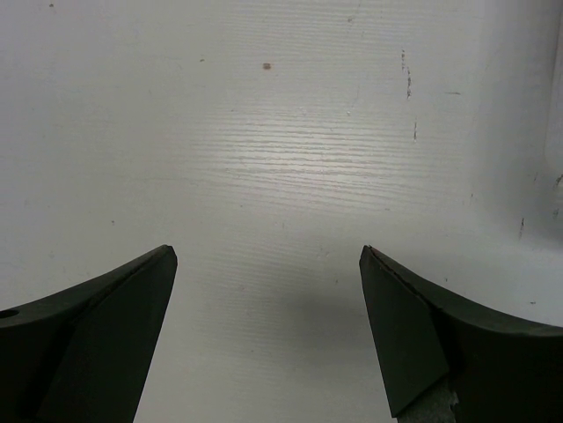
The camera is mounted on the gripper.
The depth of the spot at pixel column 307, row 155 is eleven inches.
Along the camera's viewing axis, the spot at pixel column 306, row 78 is eleven inches out.
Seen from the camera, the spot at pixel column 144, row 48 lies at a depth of eleven inches.
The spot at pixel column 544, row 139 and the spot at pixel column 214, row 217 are ten inches apart.
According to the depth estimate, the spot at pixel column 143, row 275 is five inches from the camera.
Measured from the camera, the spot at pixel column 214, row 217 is eleven inches away.
